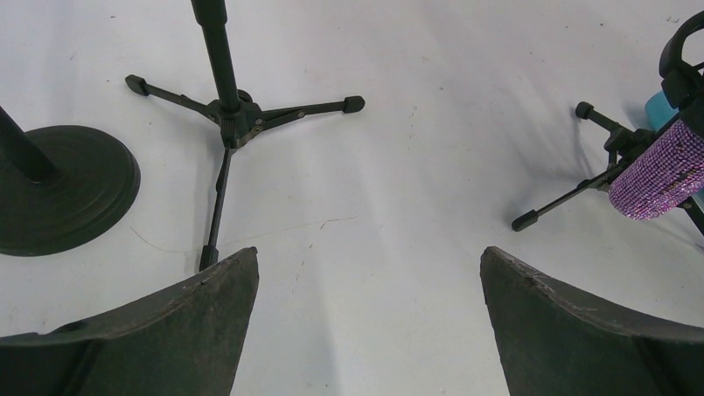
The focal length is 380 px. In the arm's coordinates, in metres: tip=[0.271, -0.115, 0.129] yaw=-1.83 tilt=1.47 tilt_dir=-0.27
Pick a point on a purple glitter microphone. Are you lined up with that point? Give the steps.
Purple glitter microphone: at (680, 163)
Where the gripper would land if lowered vertically: (346, 342)
Error right in the picture ≈ 0.196 m
Error up in the picture ≈ 0.085 m
Picture right, in the arm's axes = (cos(yaw), sin(yaw)) = (cos(-1.83), sin(-1.83)) = (-0.256, -0.967)
Picture up, in the arm's axes = (-sin(yaw), cos(yaw)) = (0.967, -0.256)
Move = error right × picture right + error up × picture up = 0.196 × (-0.256, -0.967) + 0.085 × (0.967, -0.256) = (0.032, -0.211) m
New position = tip + move = (0.271, -0.115) + (0.032, -0.211) = (0.303, -0.326) m
Distance to move = √(0.032² + (-0.211)²) = 0.213 m
Lined up (within 0.02 m)? 0.213 ≥ 0.02, so no
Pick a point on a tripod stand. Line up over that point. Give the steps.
Tripod stand: at (233, 111)
Where the gripper would land if lowered vertically: (346, 342)
Error right in the picture ≈ -0.097 m
Error up in the picture ≈ 0.156 m
Picture right, in the arm's axes = (cos(yaw), sin(yaw)) = (cos(-1.83), sin(-1.83)) = (-0.256, -0.967)
Picture up, in the arm's axes = (-sin(yaw), cos(yaw)) = (0.967, -0.256)
Move = error right × picture right + error up × picture up = -0.097 × (-0.256, -0.967) + 0.156 × (0.967, -0.256) = (0.176, 0.054) m
New position = tip + move = (0.271, -0.115) + (0.176, 0.054) = (0.447, -0.061) m
Distance to move = √(0.176² + 0.054²) = 0.184 m
Lined up already (within 0.02 m)? 0.184 ≥ 0.02, so no
